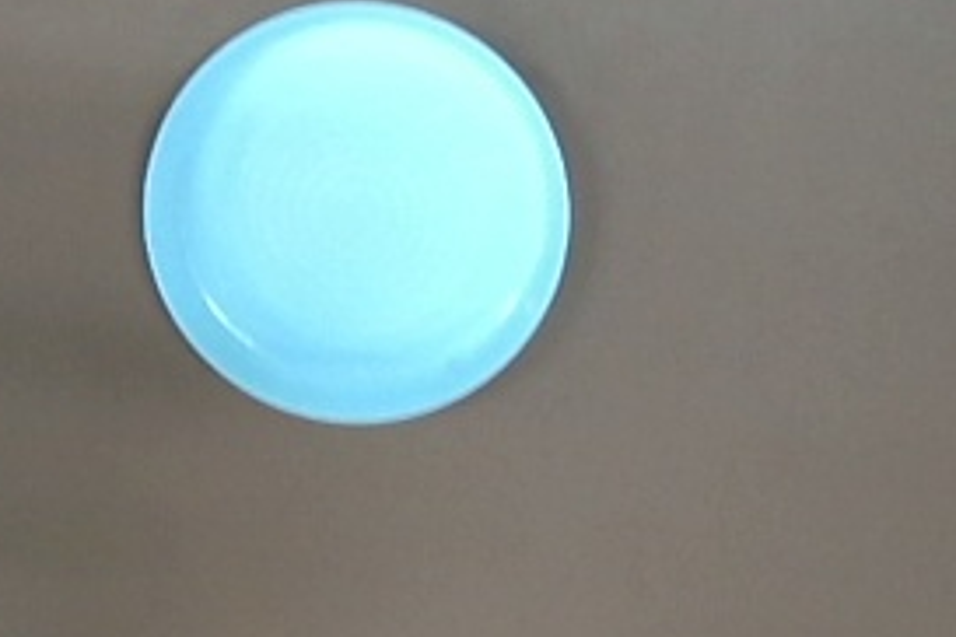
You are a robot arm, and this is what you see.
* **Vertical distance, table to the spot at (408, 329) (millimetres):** 0
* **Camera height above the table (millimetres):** 595
